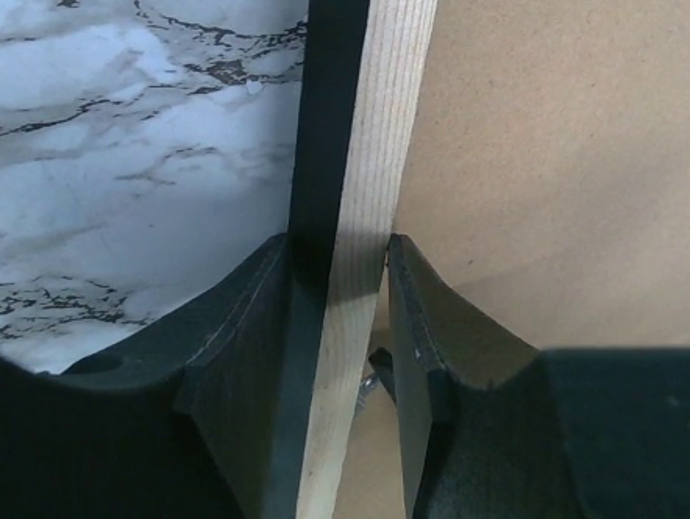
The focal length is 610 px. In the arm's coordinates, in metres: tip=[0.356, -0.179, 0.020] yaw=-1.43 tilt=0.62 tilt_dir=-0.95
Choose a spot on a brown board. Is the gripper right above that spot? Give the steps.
Brown board: pixel (631, 171)
Spot straight below the gripper: (336, 247)
Gap right in the picture: about 0.112 m
Gap up in the picture: about -0.017 m, ignoring height (the point only appears above the landing spot because of the viewpoint)
Picture right, in the arm's axes = (cos(yaw), sin(yaw)) = (cos(-1.43), sin(-1.43)) = (0.140, -0.990)
Picture up, in the arm's axes = (-sin(yaw), cos(yaw)) = (0.990, 0.140)
Move = gap right * picture right + gap up * picture up = 0.112 * (0.140, -0.990) + (-0.017) * (0.990, 0.140) = (-0.001, -0.113) m
Target = tip + move = (0.356, -0.179) + (-0.001, -0.113) = (0.355, -0.292) m
Distance to move = sqrt((-0.001)^2 + (-0.113)^2) = 0.113 m
Lined up (within 0.02 m)? 0.113 >= 0.02, so no
